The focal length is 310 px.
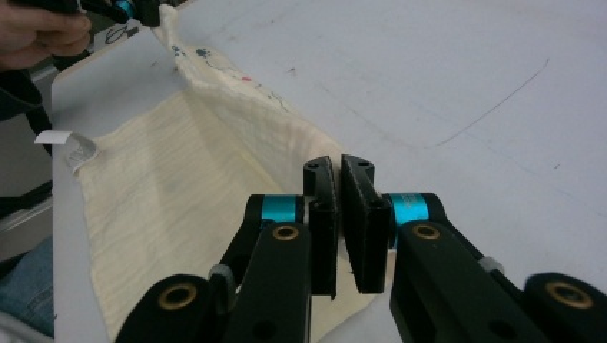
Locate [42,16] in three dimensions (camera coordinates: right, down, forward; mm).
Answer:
(-223, -133, 265)

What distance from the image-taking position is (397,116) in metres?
0.23

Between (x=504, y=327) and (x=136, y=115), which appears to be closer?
(x=504, y=327)

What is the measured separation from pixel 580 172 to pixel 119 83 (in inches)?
18.30

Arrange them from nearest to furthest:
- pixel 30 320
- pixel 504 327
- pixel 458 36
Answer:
pixel 504 327 < pixel 458 36 < pixel 30 320

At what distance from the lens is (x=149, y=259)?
21.7cm

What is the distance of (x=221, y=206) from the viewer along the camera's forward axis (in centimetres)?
22.8

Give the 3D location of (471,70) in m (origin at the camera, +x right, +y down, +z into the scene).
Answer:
(0.132, -0.079, 0.242)

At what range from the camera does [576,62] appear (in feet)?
0.72

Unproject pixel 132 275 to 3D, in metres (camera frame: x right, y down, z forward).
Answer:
(-0.117, 0.072, 0.213)

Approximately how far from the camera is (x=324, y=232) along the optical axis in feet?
0.26

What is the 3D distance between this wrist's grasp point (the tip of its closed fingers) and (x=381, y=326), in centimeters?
8.8

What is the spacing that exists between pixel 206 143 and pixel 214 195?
61mm

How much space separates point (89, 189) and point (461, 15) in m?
0.38

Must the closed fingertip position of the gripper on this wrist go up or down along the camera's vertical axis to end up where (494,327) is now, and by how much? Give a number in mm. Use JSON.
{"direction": "down", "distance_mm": 17}

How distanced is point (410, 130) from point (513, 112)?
0.07 metres

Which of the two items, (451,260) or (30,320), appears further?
(30,320)

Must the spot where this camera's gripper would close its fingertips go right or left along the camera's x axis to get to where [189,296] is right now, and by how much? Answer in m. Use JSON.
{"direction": "left", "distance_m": 0.029}

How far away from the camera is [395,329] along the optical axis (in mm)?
151

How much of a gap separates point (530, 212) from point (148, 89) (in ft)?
1.26

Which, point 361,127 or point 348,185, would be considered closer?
point 348,185

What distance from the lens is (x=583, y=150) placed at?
180 mm

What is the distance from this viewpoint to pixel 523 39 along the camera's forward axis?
0.25 m

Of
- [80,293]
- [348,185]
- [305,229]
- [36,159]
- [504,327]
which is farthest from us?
[36,159]

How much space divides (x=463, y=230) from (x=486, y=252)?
1.5cm

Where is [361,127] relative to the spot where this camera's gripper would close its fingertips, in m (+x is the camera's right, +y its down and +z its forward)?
(0.036, -0.039, 0.124)

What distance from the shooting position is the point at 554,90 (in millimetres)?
210
